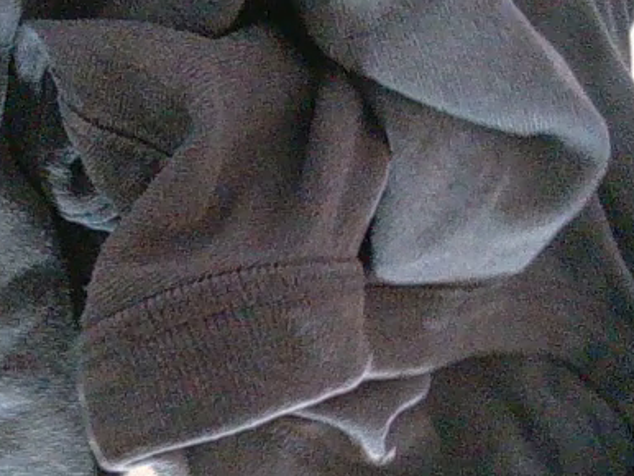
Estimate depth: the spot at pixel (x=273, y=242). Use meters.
Roughly 0.120 meters.

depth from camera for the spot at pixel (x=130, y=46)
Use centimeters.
Roughly 11.2 centimeters from the viewpoint.

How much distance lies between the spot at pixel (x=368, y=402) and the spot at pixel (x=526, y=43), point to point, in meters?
Around 0.087 meters.

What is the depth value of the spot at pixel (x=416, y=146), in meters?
About 0.140 meters.

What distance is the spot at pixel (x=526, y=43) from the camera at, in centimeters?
The camera is 13.3 centimeters from the spot at pixel (x=526, y=43).

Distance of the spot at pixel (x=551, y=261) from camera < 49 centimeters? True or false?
true

